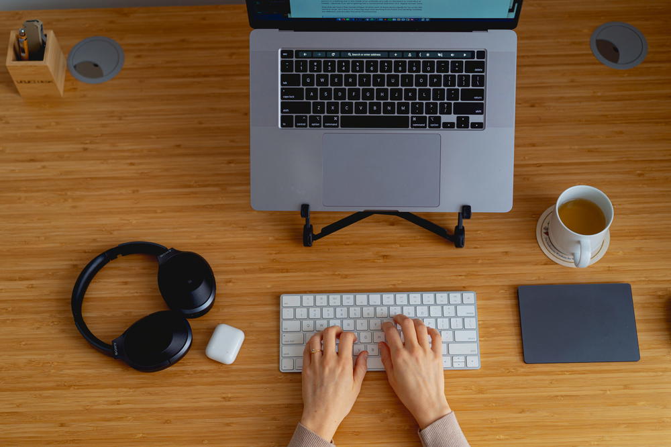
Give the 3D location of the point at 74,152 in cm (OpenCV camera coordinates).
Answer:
(-50, -14, 111)

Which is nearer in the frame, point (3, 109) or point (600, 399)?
point (600, 399)

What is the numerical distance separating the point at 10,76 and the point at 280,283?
692 mm

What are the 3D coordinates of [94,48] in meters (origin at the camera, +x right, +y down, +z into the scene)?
(-0.49, -0.35, 1.17)

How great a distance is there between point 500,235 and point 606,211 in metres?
0.18

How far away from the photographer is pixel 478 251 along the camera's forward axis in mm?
1052

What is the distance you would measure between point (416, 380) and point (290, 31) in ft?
2.03

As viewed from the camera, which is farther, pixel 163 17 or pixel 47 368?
pixel 163 17

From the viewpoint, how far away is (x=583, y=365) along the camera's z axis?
3.22 feet

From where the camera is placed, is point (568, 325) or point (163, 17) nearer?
point (568, 325)

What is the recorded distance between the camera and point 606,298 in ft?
3.32

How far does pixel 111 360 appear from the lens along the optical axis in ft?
3.26

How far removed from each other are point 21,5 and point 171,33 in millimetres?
336

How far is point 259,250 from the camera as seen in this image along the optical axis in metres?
1.06

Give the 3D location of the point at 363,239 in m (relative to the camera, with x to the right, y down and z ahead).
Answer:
(0.05, 0.03, 1.06)

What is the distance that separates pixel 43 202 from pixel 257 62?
19.1 inches

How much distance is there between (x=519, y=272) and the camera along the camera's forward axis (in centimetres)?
104

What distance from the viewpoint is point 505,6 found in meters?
0.95

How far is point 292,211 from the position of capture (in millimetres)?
1054

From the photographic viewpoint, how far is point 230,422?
3.16 ft

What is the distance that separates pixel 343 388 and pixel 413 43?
0.59m
